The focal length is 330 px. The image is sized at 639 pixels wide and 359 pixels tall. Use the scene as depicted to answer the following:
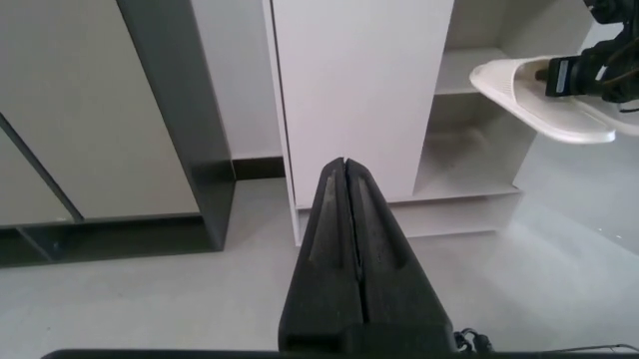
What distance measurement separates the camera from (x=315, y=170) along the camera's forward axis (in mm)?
463

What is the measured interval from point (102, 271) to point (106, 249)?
1.51 inches

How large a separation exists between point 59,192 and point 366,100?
0.448 meters

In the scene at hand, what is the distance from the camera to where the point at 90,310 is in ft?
1.689

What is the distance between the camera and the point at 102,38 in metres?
0.328

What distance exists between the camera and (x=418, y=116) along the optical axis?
41.8cm

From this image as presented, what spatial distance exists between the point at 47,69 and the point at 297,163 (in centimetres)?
29.7

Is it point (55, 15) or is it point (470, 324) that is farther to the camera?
point (470, 324)

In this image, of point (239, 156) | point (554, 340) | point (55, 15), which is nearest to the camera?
point (55, 15)

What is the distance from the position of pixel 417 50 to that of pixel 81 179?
0.471 metres

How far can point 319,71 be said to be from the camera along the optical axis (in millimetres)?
367

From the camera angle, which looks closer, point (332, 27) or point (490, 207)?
point (332, 27)

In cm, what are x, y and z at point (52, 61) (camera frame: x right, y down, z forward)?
(-28.1, -13.1, 33.9)

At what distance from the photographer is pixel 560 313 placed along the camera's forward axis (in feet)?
1.633

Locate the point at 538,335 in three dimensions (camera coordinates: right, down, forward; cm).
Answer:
(32.5, 22.2, 47.7)

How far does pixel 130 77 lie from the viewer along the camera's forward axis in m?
0.357

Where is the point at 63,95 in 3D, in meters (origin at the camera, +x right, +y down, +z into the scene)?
(-0.290, -0.102, 0.364)

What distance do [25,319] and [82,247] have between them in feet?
0.418

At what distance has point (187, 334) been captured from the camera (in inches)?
19.09

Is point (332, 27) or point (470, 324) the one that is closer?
point (332, 27)

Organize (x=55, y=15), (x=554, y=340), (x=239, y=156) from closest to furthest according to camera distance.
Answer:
(x=55, y=15)
(x=554, y=340)
(x=239, y=156)

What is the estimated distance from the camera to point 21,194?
0.455 m

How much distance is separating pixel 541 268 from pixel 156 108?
0.639 m
